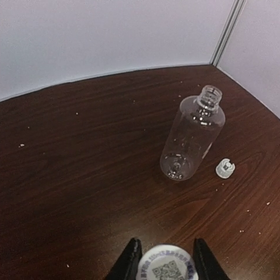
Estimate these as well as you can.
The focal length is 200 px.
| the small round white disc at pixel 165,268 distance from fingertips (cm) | 1.4 |
